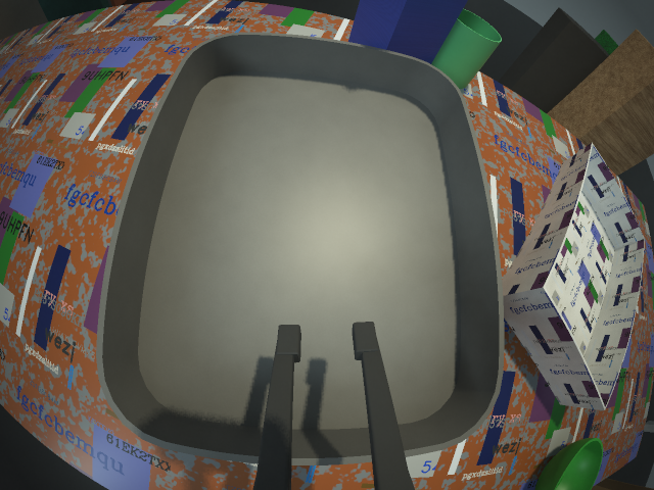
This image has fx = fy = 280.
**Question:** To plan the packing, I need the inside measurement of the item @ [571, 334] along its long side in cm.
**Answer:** 24.9 cm

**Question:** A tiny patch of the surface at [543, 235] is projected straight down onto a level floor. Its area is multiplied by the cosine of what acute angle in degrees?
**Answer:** 90°

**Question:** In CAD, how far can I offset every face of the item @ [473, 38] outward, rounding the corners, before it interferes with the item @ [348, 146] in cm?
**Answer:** 5.7 cm

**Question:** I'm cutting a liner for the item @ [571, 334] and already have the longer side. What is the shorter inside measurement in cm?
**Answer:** 15.5 cm

